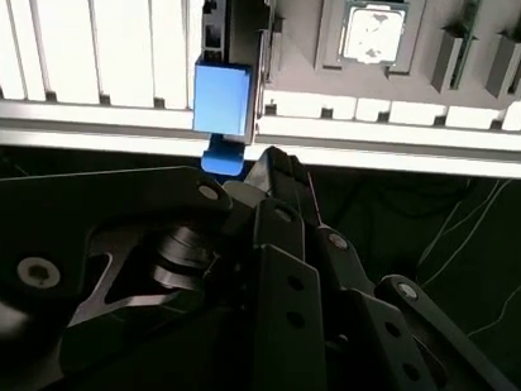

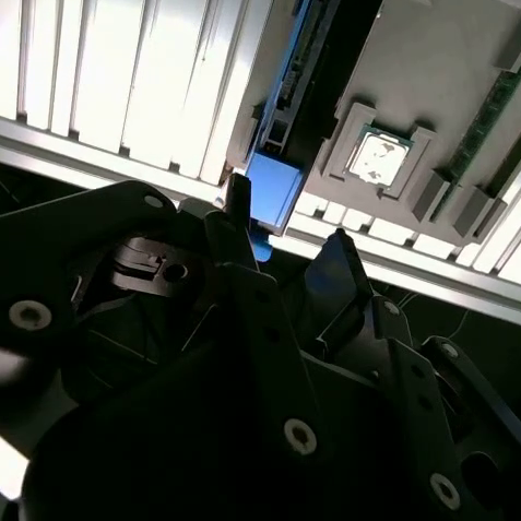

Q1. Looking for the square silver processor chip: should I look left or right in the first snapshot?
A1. Right

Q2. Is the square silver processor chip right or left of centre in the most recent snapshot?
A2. Right

